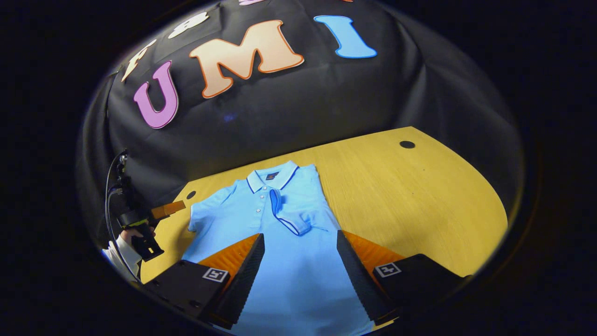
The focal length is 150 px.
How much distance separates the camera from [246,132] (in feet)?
1.610

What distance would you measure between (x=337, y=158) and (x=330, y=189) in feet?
0.472

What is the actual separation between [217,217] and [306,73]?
564 millimetres

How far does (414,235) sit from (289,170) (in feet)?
1.224

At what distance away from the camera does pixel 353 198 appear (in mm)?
299

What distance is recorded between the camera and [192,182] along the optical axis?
0.594 m

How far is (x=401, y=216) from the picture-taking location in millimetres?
221

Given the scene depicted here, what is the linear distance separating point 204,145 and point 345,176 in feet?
1.730

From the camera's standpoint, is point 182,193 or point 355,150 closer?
point 355,150

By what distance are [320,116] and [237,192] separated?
395 millimetres

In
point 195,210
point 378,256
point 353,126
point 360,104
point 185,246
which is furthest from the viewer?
point 353,126

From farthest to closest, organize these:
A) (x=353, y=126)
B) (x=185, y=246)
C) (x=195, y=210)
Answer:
(x=353, y=126) > (x=195, y=210) > (x=185, y=246)

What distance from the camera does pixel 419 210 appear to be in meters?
0.211

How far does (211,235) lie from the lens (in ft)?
0.962

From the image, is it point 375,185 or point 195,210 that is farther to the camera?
point 195,210

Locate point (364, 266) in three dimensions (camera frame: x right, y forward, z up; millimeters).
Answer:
(45, 75, -72)

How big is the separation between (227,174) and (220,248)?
0.368 m

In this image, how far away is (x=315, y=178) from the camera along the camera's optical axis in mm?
377

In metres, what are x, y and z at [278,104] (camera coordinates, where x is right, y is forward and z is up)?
(-0.067, 0.442, 0.250)

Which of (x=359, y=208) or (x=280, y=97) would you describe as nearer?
(x=359, y=208)

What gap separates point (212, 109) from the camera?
41.6cm

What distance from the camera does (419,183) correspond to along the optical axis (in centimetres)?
26.1

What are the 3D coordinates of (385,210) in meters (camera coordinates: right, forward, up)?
(0.166, 0.246, -0.084)
